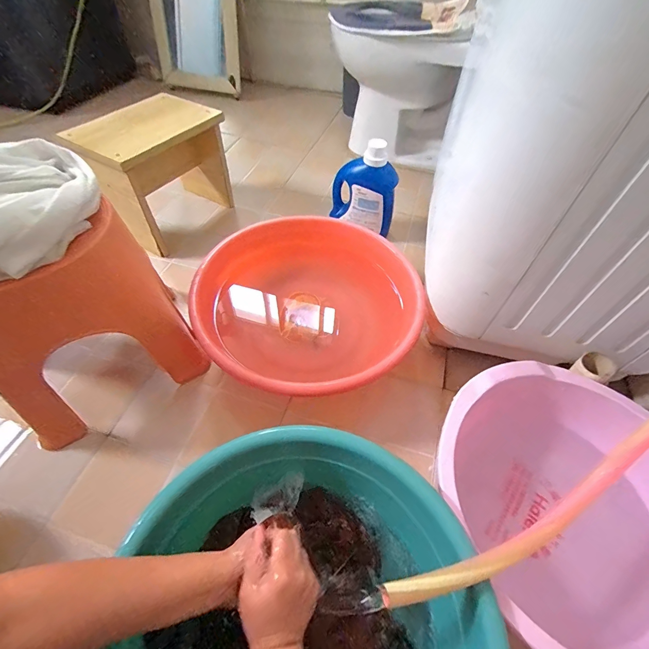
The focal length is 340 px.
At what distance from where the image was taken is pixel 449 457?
1.553ft

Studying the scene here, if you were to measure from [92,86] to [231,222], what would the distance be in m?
1.044

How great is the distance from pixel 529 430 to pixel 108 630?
24.77 inches

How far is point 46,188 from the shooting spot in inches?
17.50

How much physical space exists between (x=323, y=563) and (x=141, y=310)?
529 mm

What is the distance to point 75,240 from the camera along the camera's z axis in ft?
1.551

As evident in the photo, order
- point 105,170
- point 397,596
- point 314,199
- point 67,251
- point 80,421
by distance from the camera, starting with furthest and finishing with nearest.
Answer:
point 314,199
point 105,170
point 80,421
point 67,251
point 397,596

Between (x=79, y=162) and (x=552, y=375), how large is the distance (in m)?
0.801

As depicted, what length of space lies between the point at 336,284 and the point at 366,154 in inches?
13.16

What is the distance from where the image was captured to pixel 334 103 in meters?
1.877

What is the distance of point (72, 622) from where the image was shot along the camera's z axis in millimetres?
282

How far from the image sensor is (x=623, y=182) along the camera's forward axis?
15.41 inches

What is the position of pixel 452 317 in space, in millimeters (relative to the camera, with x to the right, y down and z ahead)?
(247, -14, 650)

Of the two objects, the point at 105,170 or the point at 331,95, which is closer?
the point at 105,170

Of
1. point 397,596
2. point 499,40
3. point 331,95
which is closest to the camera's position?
point 397,596

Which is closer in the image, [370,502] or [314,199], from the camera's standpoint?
[370,502]

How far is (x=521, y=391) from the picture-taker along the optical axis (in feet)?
1.832

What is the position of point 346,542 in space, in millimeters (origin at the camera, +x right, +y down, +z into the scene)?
(33, 322, 499)

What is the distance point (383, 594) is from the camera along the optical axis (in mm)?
341

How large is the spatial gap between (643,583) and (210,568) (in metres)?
0.612

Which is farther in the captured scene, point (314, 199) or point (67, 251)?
point (314, 199)

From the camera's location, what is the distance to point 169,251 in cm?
101.7

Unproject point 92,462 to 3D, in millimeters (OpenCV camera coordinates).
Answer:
(-418, 249, 608)
